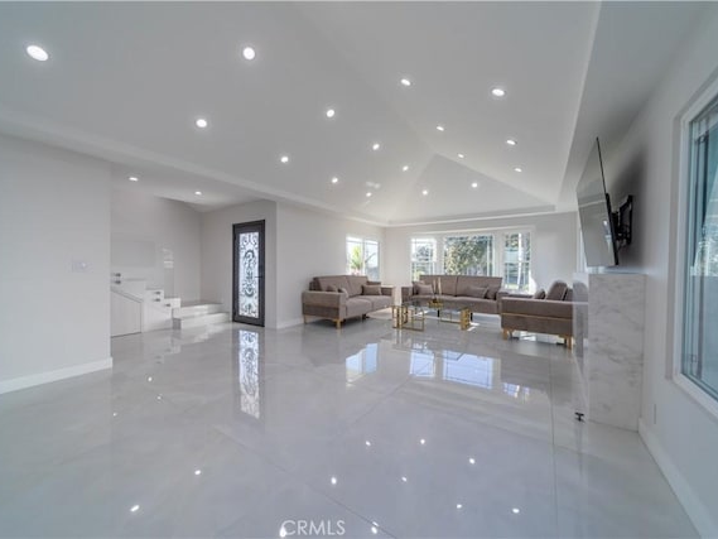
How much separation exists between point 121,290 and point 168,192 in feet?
6.60

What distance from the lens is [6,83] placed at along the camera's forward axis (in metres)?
2.41

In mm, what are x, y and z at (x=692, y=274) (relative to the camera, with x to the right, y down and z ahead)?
(1886, 29, 1804)

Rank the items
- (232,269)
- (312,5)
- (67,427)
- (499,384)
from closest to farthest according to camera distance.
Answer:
(67,427)
(312,5)
(499,384)
(232,269)

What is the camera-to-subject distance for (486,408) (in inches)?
107

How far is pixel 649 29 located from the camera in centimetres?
168

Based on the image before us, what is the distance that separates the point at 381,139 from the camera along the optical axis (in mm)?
5361

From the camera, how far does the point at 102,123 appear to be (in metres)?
3.01

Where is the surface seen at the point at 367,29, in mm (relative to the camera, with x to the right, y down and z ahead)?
(70, -2165, 2726)

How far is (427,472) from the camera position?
183 cm

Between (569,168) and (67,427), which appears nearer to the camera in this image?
(67,427)

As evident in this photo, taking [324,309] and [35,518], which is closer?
[35,518]

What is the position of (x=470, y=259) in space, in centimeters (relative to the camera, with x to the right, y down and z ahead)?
(302, -28, 843)

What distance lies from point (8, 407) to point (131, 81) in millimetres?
3156

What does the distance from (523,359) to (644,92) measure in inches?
122

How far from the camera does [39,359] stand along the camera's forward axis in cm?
306

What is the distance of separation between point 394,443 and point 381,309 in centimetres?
570

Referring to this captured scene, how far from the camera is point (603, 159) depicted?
3.64 metres

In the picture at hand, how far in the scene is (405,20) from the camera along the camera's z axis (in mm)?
2387

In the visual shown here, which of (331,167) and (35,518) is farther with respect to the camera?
(331,167)

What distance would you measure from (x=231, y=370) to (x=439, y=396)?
2376mm

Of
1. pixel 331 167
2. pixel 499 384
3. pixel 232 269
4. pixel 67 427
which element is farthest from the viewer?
pixel 232 269

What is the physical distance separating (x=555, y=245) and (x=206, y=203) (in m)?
7.97
